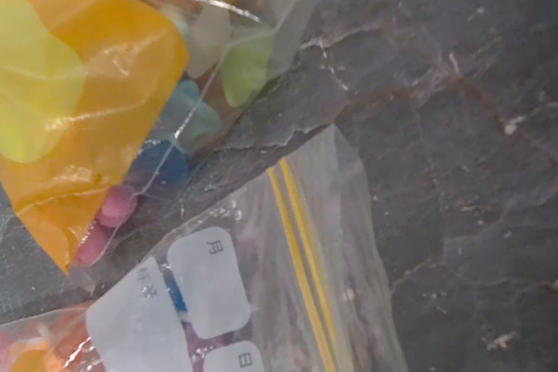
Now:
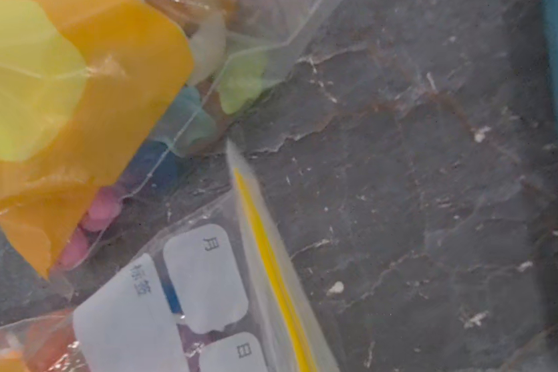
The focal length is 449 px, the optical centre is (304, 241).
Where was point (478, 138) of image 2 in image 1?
[509, 129]
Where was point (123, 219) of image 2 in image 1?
[140, 215]
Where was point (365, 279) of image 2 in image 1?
[377, 288]
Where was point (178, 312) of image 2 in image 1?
[184, 316]
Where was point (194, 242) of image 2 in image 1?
[198, 245]
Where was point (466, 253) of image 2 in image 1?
[490, 265]
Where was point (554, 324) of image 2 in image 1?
out of view
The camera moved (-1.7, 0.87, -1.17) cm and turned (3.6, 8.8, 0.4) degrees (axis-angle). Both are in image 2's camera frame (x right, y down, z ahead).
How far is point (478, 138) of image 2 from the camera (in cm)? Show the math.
In image 1: (509, 129)
Lens distortion: small, but non-square pixels can throw off triangulation
Depth by eye ≈ 12.3 cm
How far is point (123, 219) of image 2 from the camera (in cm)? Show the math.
In image 1: (140, 215)
Lens distortion: small
Without the rotation = (140, 215) rotated by (-3.6, -8.8, -0.4) degrees = (57, 244)
Disparity in x = 57 - 123 = -66 px
Pixels from centre = 57 - 304 = -247 px
Depth = (focal length · move right - pixels from centre · move ahead) / disparity = (449 · (-1.7) - (-247) · (-1.17)) / (-66) = (-763.3 - 288.99) / (-66) = -1052.29 / (-66) = 15.9 cm
